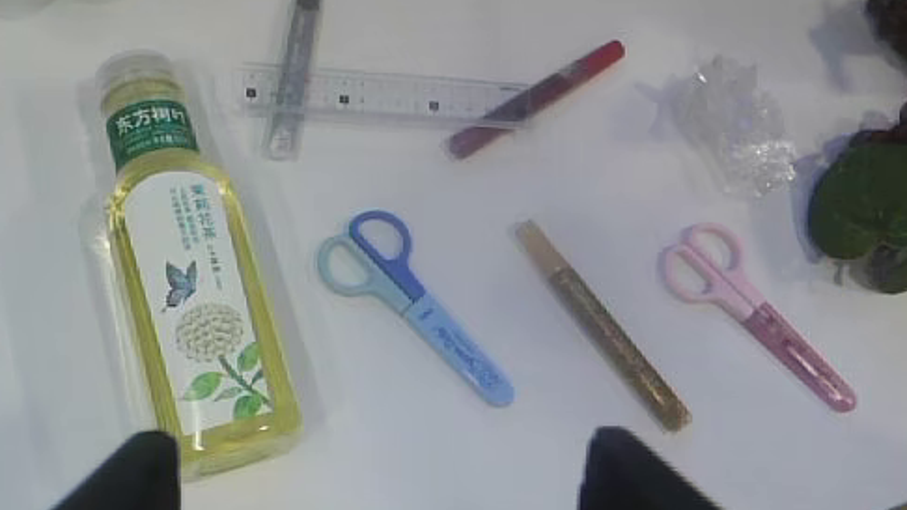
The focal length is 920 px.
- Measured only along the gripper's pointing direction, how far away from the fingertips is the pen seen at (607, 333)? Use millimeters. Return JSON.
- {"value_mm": 322}
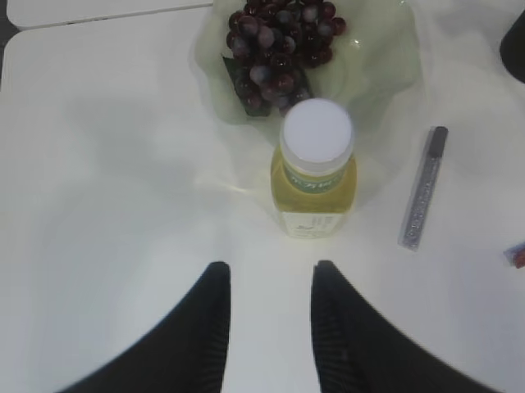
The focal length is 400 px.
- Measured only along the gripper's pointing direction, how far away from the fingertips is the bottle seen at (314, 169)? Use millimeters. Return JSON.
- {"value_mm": 108}
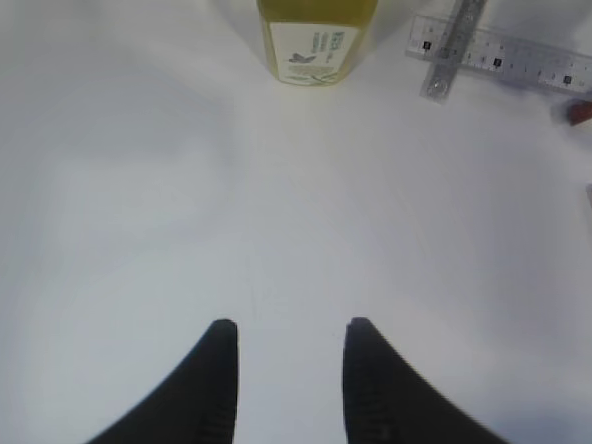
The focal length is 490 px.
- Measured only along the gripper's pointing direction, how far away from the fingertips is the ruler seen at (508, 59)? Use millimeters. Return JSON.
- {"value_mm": 276}
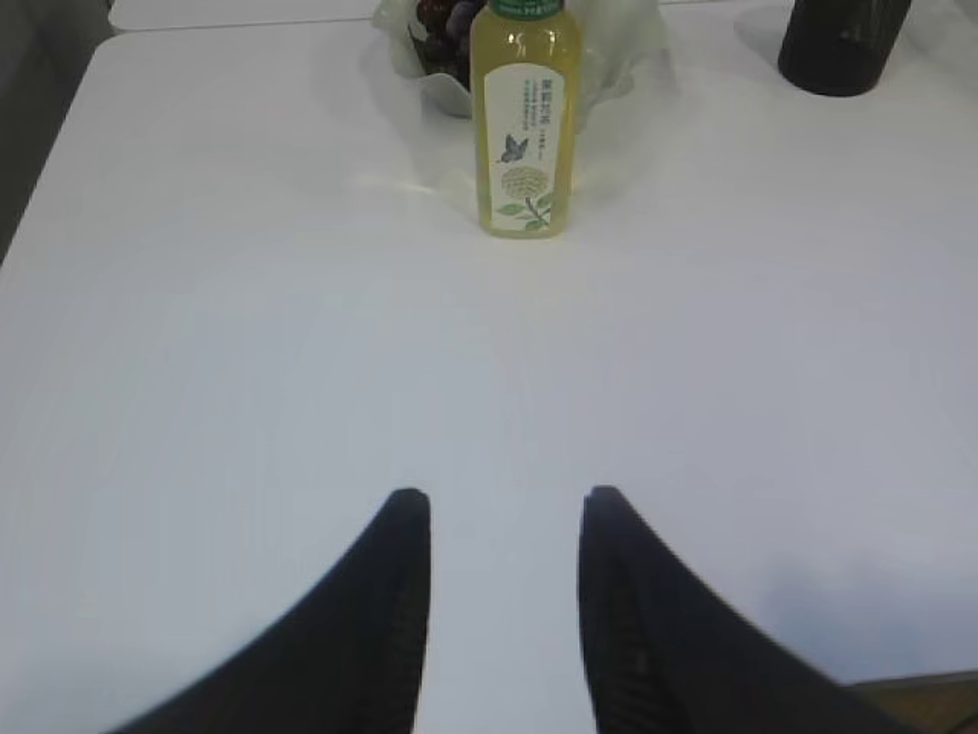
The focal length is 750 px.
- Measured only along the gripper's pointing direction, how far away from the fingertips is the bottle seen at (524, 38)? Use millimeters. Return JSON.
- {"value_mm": 324}
